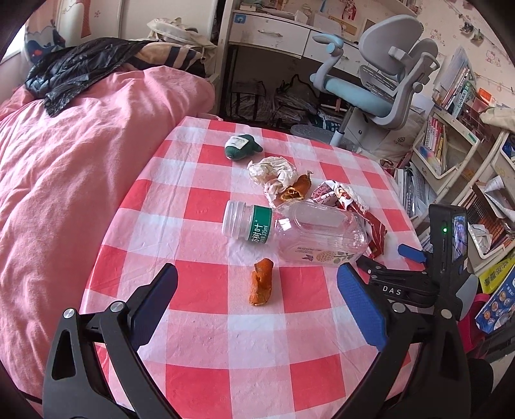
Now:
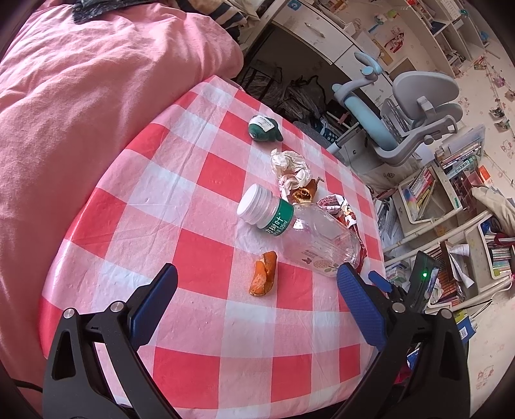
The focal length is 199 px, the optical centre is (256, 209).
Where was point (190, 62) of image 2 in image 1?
[158, 114]
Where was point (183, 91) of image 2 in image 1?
[159, 142]
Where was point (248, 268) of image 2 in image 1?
[245, 281]
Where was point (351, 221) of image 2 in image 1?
[346, 202]
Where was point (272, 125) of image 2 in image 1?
[246, 140]
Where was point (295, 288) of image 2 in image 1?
[305, 289]
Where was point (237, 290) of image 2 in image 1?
[236, 303]
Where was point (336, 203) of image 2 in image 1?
[330, 189]
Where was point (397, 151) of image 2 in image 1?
[393, 112]
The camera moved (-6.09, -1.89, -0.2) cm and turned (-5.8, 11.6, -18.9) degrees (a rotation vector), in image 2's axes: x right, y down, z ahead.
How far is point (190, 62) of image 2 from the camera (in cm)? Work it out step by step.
Match in image 1: (158, 114)
Lens distortion: too large to triangulate
Depth by eye ≈ 27.0 cm
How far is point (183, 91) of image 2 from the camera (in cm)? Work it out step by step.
Match in image 1: (159, 142)
Lens distortion: too large to triangulate
Depth by eye ≈ 25.8 cm
